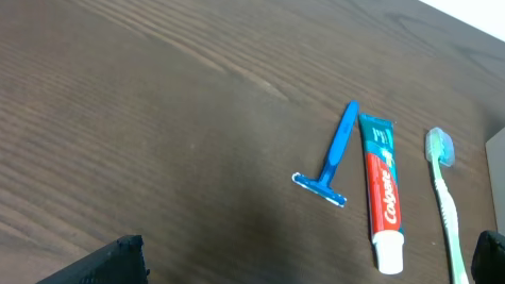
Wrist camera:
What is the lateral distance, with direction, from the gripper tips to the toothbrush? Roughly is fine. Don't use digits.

right one hundred twenty-nine millimetres

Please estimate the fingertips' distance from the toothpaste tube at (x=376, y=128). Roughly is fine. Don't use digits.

two hundred thirty-seven millimetres

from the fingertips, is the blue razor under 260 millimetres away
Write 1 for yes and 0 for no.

1

